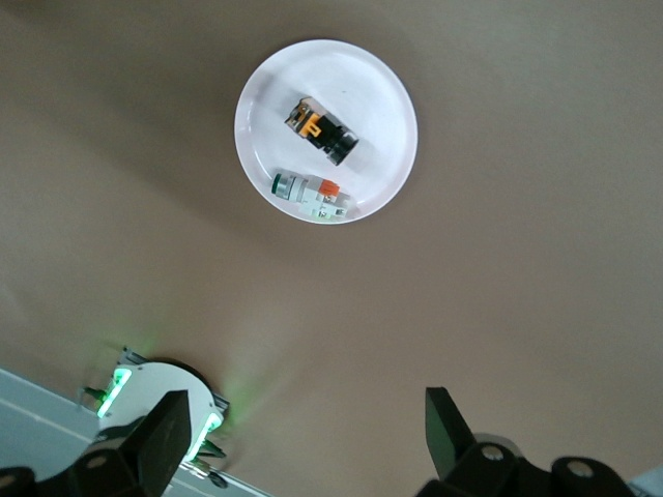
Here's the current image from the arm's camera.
Find the distance between the white plate and the camera. Measure in meters. Number only.

0.407

Can I get the width of the white plate (meters)? Number only.

0.185

What is the distance between the camera and the greenish cap (meters)? Number only.

0.417

